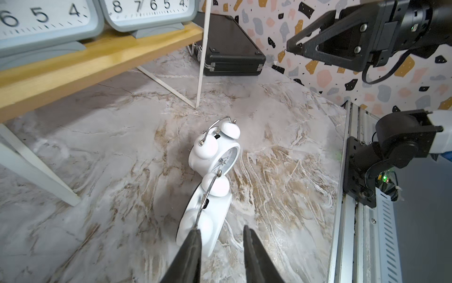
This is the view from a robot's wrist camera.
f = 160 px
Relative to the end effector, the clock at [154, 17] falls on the left.
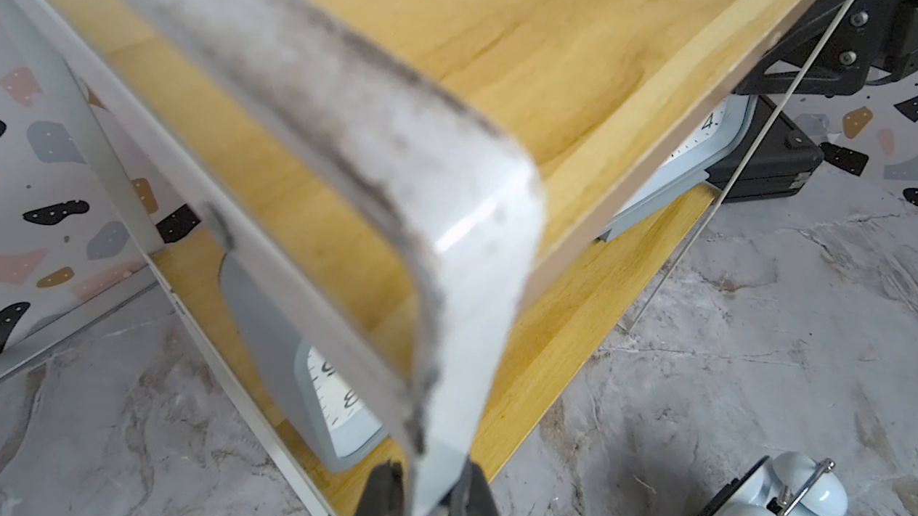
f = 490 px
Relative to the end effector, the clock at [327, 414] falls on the left.
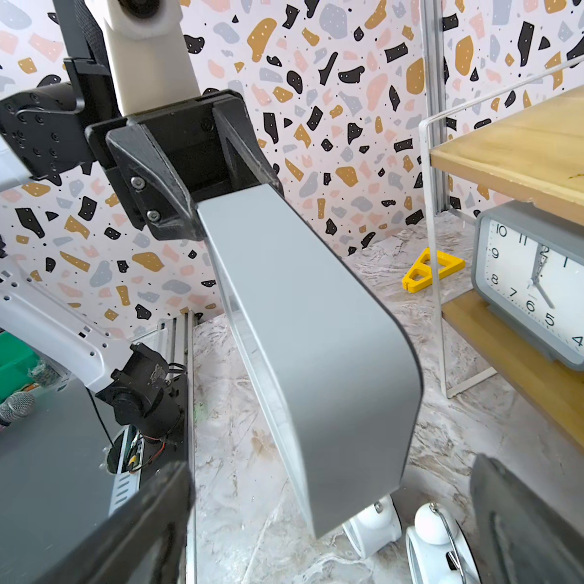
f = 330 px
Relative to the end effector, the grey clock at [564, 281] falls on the right.
